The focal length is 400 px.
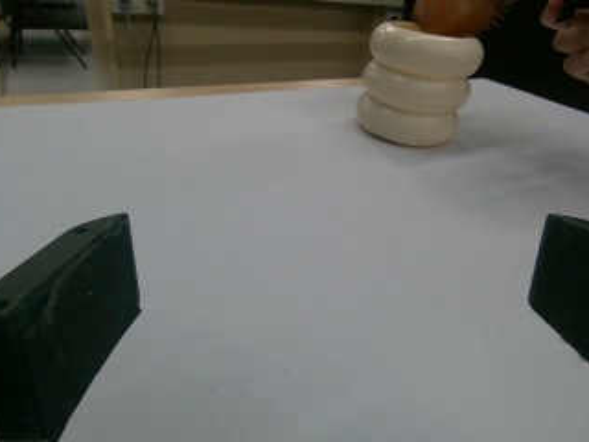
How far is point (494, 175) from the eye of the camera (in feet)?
1.176

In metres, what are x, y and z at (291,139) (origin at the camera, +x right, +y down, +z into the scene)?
(-0.003, -0.076, 0.374)

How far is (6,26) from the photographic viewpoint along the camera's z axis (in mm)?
2961

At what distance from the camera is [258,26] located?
1.574 metres

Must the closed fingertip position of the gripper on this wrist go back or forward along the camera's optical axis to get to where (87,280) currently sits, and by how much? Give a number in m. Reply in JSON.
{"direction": "back", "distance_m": 0.039}

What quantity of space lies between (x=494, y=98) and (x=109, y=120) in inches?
20.13

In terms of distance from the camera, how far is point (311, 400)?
0.158 m

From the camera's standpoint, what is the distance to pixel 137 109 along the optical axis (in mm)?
393

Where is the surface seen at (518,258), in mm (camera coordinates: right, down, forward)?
(143, 24, 256)

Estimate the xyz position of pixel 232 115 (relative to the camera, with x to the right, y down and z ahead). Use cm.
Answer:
(-6.3, -10.8, 40.8)

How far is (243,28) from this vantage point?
5.107 ft

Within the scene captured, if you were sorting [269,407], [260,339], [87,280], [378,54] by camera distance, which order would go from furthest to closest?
[378,54] > [260,339] > [269,407] > [87,280]

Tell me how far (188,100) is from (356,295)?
316 mm

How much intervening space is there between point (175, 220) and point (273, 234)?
0.061m

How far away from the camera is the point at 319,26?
1.663m

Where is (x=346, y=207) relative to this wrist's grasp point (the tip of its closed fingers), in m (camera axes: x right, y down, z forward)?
(0.028, -0.012, 0.172)

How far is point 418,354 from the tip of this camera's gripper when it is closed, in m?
0.104

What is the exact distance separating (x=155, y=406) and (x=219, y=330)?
4.2 centimetres

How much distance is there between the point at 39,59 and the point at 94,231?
3.550 m

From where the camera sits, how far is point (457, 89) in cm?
35.7

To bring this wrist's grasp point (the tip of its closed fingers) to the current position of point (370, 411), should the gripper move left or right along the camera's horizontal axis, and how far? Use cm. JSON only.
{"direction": "right", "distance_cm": 2.1}

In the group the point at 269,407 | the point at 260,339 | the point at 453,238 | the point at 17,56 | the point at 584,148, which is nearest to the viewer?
the point at 269,407

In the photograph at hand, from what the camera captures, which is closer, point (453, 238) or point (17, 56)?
point (453, 238)

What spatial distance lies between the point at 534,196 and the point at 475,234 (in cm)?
10.3

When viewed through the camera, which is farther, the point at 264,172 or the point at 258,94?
the point at 258,94

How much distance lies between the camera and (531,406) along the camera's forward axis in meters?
0.167
